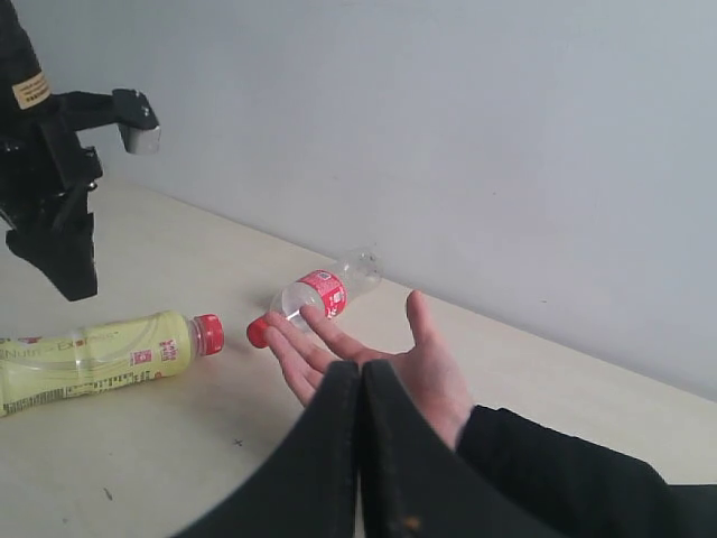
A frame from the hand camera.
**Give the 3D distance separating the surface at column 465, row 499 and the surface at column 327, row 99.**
Looks like 73.5cm.

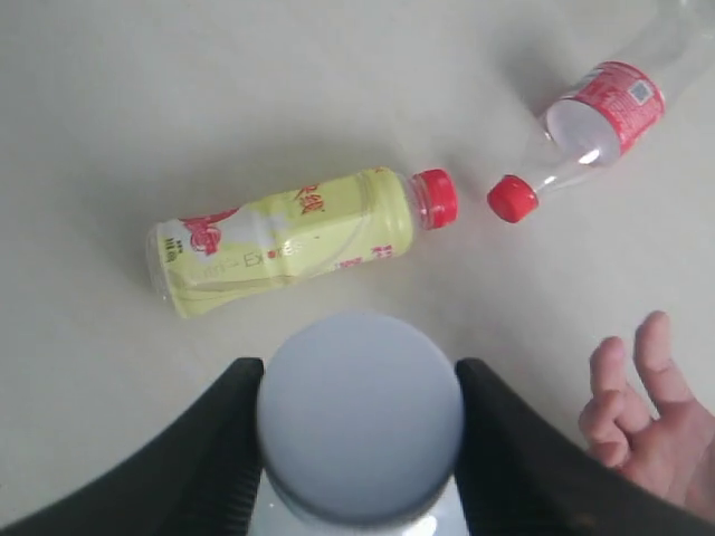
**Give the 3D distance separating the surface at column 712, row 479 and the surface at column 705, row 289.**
Looks like 18.1cm.

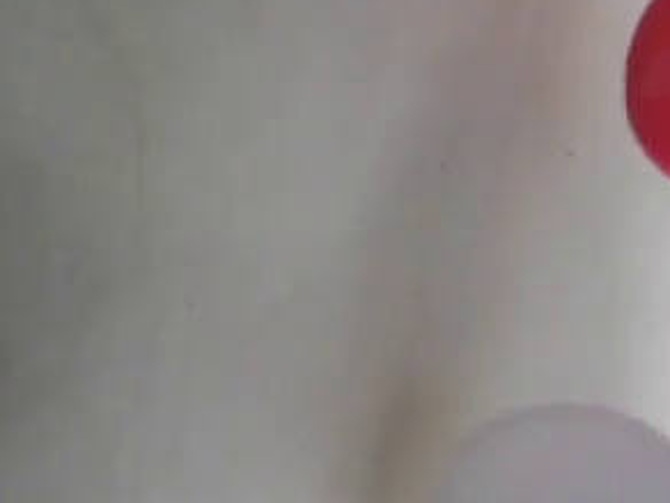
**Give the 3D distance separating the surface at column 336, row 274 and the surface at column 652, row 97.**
Looks like 4.9cm.

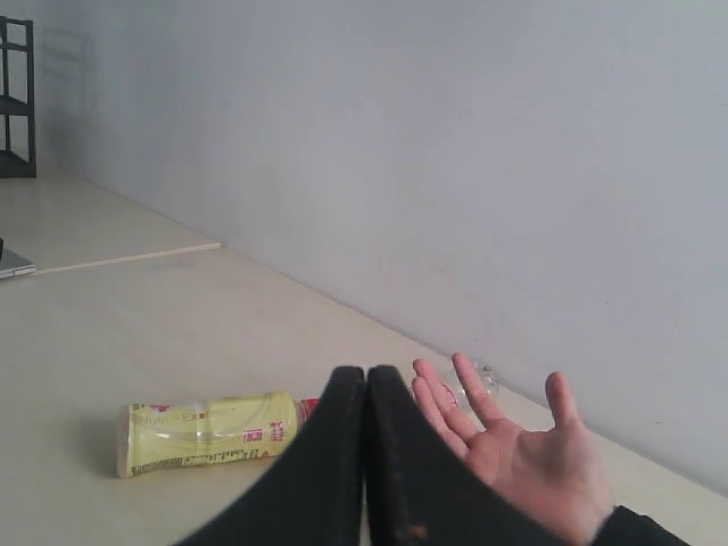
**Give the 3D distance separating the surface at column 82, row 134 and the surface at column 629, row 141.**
Looks like 128.2cm.

